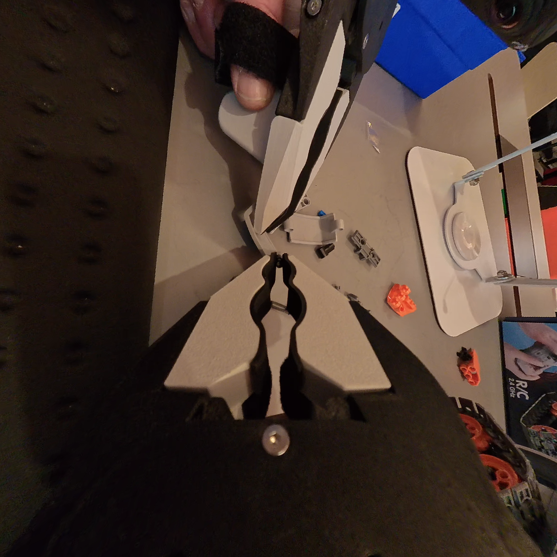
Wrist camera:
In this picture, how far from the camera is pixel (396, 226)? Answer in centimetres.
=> That's 24.7 cm.
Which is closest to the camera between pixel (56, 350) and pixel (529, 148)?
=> I'd say pixel (56, 350).
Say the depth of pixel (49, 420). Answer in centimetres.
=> It's about 9.2 cm away.
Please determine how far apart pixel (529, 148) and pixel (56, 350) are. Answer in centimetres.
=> I get 39.5 cm.
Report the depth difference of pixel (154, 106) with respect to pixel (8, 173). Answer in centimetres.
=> Depth difference is 3.4 cm.
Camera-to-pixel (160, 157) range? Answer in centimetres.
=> 13.3 cm, roughly.
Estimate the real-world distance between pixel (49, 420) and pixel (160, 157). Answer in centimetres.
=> Around 13.4 cm.
